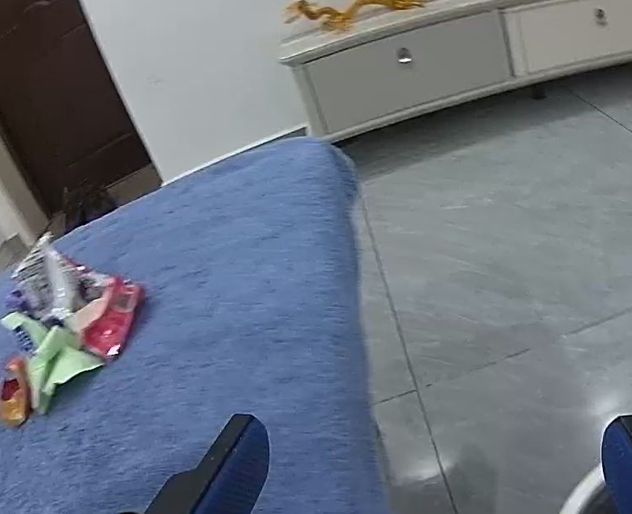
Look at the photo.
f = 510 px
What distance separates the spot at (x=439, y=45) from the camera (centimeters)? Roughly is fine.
135 centimeters
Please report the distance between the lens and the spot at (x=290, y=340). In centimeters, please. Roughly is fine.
33 centimeters
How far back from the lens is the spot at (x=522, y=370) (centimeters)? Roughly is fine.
79 centimeters
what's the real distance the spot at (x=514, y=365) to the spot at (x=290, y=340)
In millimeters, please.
597 millimeters
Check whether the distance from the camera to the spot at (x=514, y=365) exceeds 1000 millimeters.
no
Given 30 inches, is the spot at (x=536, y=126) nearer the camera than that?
no
